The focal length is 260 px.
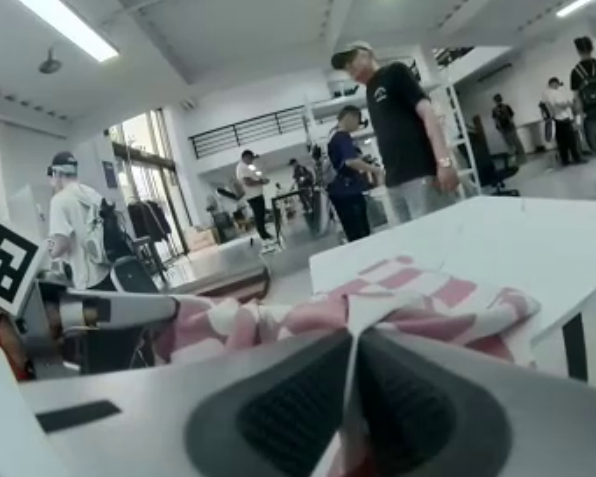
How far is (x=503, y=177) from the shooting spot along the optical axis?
2776mm

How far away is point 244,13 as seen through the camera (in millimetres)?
2195

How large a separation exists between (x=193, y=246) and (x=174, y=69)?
502.4 cm

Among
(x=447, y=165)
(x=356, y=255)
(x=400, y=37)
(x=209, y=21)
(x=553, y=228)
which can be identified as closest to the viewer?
(x=553, y=228)

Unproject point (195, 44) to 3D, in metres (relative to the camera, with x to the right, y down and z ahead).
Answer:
(-1.277, -2.115, 2.539)

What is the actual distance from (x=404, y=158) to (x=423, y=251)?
0.74 meters

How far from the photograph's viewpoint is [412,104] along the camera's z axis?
107.2cm

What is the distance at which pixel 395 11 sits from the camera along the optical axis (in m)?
2.50

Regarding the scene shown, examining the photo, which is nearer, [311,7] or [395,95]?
[395,95]

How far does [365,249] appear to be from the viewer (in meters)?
0.76

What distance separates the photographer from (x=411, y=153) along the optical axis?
1127 millimetres

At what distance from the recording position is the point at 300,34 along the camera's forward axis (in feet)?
9.20

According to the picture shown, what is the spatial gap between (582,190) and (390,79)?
3109 mm

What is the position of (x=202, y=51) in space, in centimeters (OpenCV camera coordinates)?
(-125.6, -215.9, 272.5)

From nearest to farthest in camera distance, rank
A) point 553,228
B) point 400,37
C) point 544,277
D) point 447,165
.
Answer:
point 544,277 → point 553,228 → point 447,165 → point 400,37

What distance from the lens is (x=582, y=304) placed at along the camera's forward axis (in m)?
0.21

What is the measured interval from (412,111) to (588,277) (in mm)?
1123

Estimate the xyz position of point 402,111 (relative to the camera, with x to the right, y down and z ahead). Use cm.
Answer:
(49.0, -61.8, 111.2)

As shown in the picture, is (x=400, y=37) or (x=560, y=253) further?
(x=400, y=37)

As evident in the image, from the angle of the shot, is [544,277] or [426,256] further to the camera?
[426,256]

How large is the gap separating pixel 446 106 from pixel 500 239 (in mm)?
3659

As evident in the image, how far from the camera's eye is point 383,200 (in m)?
2.15

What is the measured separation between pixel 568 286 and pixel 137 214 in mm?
5410
